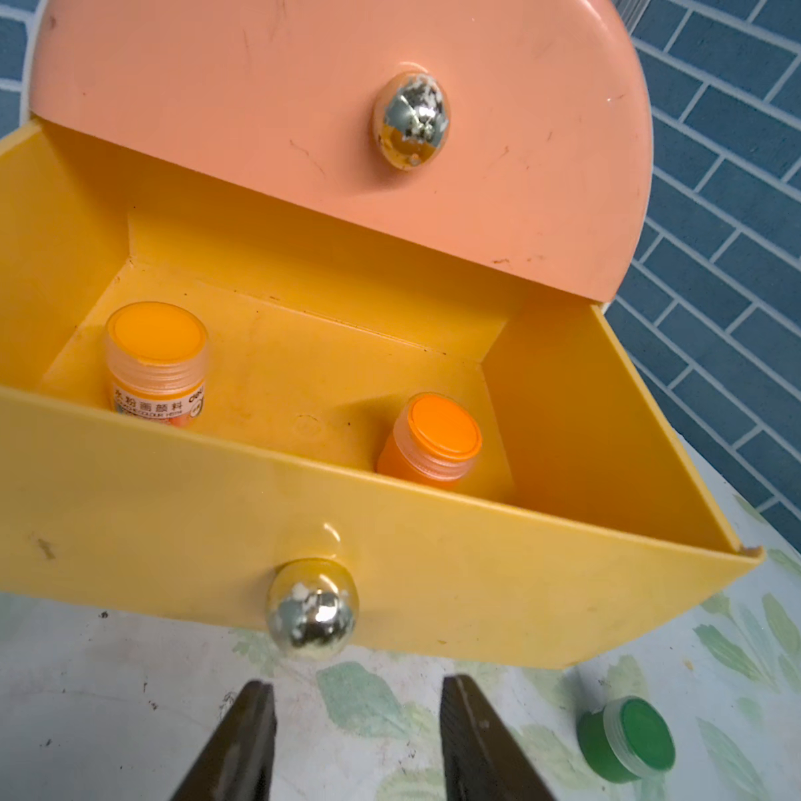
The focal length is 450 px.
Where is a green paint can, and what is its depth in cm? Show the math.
Pixel: (624, 735)
Edges: (585, 759), (666, 724)
Size in pixels = √((666 - 585)² + (759 - 724)²) = 88 px
Physical size ≈ 4.6 cm
Distance = focal length × physical size / size in pixels = 450 × 4.6 / 88 = 23.5 cm
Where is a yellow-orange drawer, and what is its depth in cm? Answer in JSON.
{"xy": [73, 482], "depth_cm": 8.9}
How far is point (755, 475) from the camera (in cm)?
51.6
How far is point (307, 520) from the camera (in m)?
0.10
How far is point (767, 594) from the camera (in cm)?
39.7
